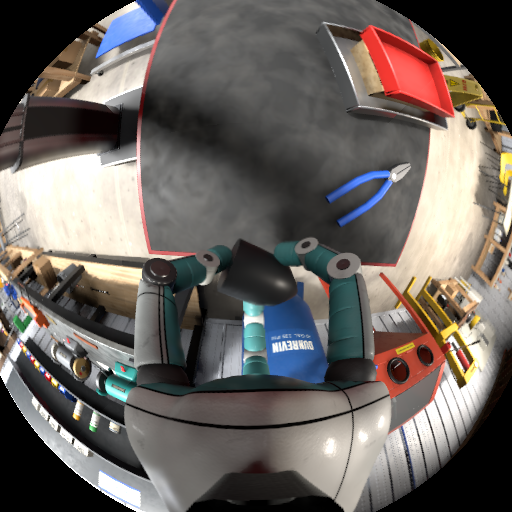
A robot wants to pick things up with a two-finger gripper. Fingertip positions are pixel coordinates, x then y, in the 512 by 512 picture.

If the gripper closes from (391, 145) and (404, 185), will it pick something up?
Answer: No

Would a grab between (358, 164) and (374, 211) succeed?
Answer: Yes

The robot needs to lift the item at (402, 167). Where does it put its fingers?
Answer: [[363, 162], [376, 209]]

